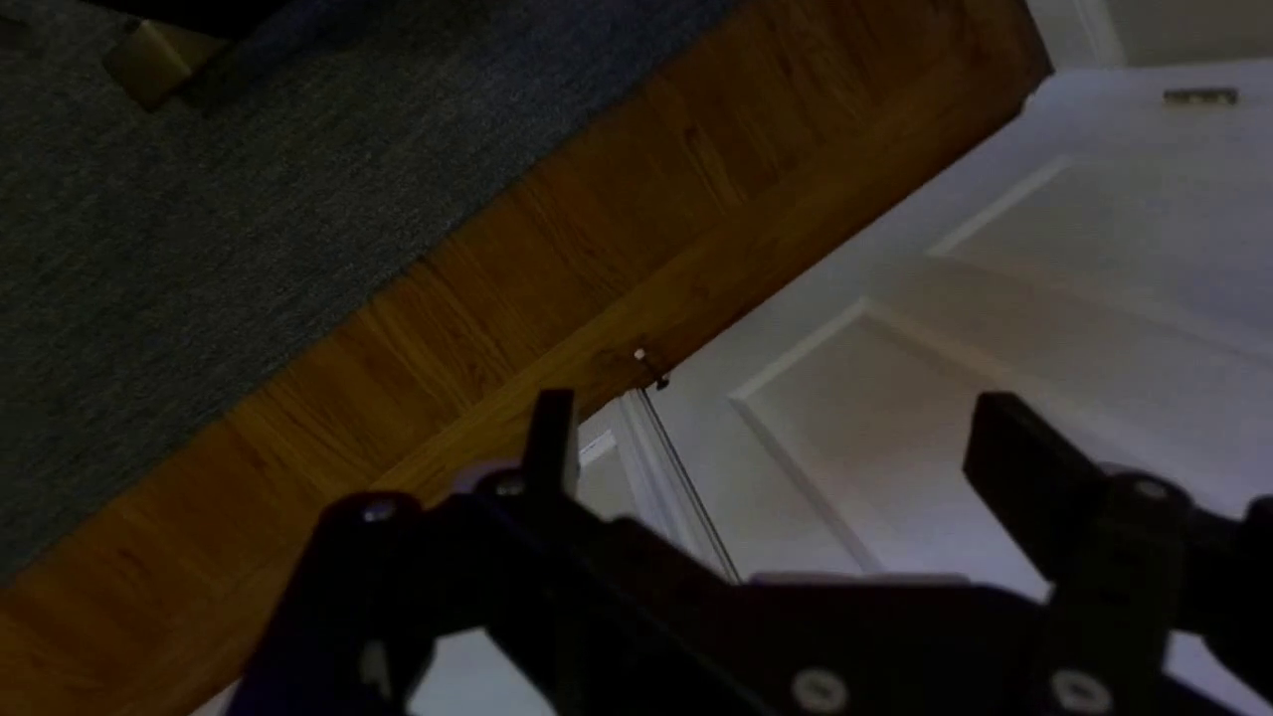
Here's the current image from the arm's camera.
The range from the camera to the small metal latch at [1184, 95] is 0.98 metres.
